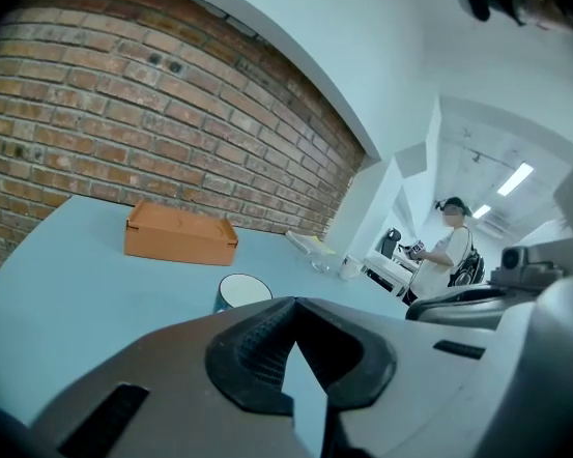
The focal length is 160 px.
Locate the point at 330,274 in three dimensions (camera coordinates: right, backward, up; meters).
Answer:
(0.174, -0.605, -0.183)

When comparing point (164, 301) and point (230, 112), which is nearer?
point (164, 301)

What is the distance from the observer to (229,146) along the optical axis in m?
0.471

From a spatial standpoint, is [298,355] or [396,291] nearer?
[298,355]

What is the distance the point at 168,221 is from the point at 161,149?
0.806 feet

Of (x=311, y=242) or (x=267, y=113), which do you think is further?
(x=311, y=242)

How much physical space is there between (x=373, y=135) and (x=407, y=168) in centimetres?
48.8

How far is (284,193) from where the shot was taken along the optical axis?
0.697m

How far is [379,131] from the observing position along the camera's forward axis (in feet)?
2.220

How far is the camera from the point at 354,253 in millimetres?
1025

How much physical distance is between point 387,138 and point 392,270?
1.021 meters

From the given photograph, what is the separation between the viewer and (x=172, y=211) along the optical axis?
13.42 inches

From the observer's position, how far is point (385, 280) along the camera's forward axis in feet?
3.589

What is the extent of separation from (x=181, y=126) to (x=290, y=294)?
56.5 cm

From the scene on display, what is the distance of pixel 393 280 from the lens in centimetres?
105.4

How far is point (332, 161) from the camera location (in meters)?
0.773

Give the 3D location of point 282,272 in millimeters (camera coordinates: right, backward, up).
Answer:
(-13, -468, -132)

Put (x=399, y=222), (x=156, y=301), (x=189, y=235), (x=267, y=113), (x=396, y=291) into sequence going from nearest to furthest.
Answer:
(x=156, y=301) < (x=189, y=235) < (x=267, y=113) < (x=396, y=291) < (x=399, y=222)

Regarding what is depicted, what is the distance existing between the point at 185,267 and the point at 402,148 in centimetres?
114.5

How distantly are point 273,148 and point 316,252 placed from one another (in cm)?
51.2

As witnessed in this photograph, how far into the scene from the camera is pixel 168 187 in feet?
1.362

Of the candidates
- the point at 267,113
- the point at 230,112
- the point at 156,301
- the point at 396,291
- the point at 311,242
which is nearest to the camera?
the point at 156,301

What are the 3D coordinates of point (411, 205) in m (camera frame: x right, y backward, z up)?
(1.655, -1.719, 0.298)
